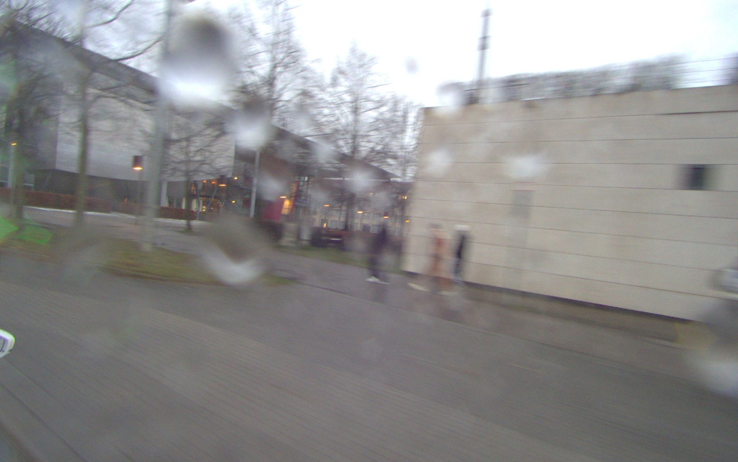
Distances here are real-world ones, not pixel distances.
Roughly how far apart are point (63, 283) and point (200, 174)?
15181 mm

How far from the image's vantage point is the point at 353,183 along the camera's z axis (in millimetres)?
23360

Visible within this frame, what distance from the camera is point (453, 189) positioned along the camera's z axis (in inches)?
482

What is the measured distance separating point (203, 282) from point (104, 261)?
2493 mm

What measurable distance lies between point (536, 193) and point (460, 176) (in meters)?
2.33

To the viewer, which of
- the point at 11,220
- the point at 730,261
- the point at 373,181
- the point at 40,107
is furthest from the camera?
the point at 373,181

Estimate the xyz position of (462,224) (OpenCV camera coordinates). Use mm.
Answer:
(2909, -506, 12056)

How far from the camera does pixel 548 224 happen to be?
10752 millimetres

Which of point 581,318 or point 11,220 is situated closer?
point 581,318

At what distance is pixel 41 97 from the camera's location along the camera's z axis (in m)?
10.9

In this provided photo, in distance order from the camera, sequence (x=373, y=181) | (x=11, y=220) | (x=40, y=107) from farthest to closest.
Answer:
(x=373, y=181), (x=11, y=220), (x=40, y=107)

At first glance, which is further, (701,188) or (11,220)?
(11,220)

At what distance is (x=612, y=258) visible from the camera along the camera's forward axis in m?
9.93

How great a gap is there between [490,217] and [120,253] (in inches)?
400

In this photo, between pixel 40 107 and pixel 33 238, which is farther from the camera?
pixel 40 107

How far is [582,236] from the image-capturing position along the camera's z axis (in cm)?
1030

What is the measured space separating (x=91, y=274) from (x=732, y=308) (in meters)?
12.7

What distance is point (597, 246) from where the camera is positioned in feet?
33.2

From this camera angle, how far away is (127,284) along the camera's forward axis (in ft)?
22.0

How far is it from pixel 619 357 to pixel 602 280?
6.22 feet

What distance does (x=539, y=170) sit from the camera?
1093 cm

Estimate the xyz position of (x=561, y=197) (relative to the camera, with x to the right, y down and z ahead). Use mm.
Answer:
(5329, -1181, 10604)

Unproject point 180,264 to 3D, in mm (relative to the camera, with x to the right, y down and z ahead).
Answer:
(-4514, 525, 9017)
